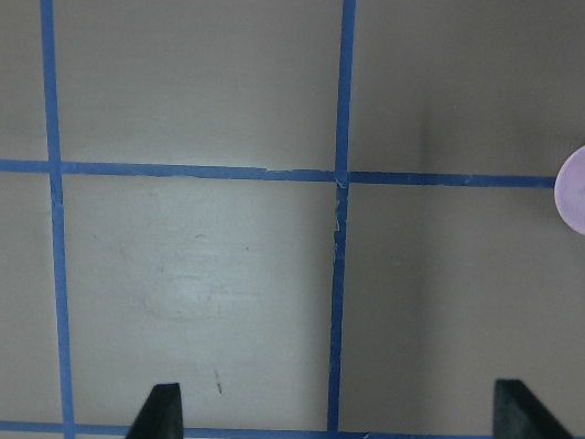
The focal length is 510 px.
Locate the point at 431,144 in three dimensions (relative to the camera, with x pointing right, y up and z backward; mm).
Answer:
(114, 62, -417)

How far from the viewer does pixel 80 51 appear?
16.06 inches

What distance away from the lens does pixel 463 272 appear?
438mm

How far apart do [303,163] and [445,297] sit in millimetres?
170

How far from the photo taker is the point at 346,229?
43.2 centimetres

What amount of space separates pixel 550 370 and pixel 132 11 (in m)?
0.468

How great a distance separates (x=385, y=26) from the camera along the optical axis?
40.0 centimetres

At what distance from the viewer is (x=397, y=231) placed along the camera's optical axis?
1.417 ft

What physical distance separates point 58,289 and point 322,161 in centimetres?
25.5

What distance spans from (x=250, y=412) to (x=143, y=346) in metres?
0.113

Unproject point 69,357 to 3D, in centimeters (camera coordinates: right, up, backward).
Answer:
(-19.9, -12.3, -46.0)

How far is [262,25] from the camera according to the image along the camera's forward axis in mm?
402

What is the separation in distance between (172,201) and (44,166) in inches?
4.34

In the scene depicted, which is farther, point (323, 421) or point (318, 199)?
point (323, 421)

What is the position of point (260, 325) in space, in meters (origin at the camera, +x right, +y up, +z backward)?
(-0.028, -0.093, -0.451)

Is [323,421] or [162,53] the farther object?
[323,421]

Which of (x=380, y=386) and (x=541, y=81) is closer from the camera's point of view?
(x=541, y=81)

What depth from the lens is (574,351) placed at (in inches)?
17.71

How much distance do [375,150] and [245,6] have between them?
15.5 cm

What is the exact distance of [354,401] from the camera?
463 millimetres

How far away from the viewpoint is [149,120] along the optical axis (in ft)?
1.371
